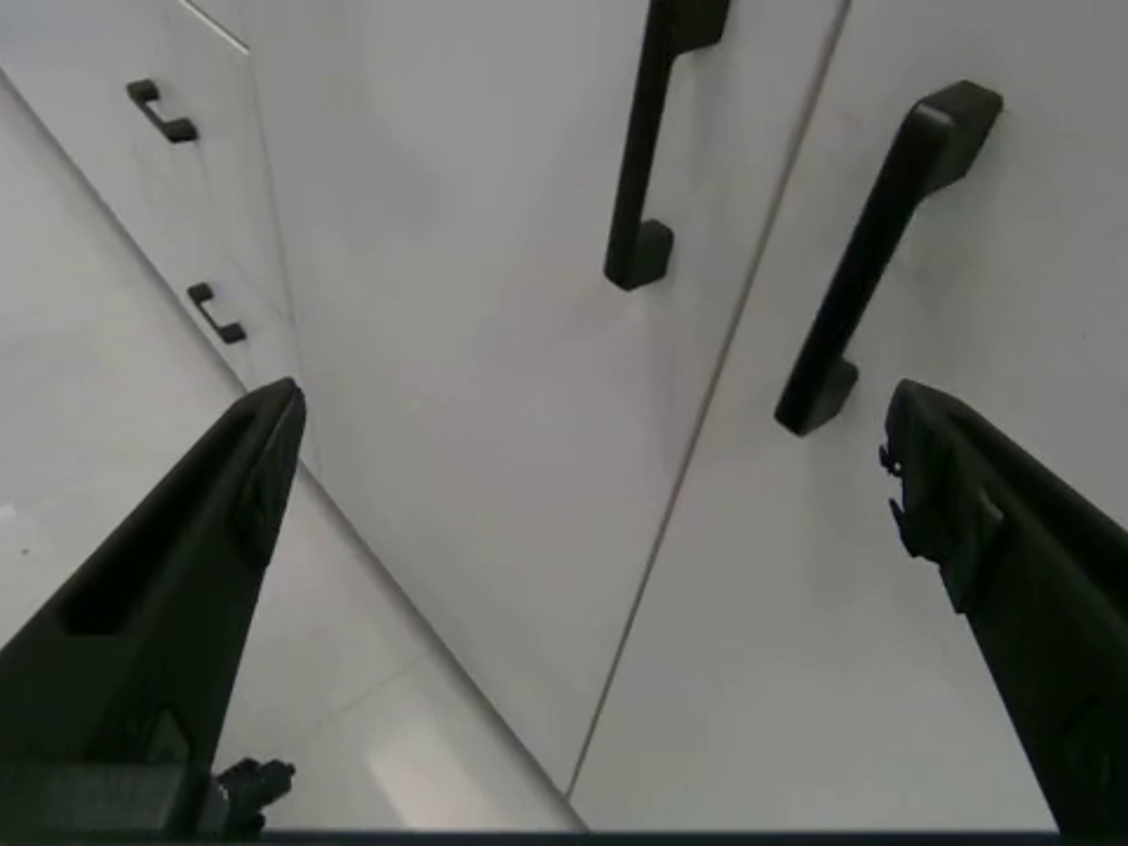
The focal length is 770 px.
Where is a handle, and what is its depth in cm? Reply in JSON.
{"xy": [945, 125], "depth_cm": 15.0}
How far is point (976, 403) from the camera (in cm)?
19.0
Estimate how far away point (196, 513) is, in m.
0.09
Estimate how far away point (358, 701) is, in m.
0.74
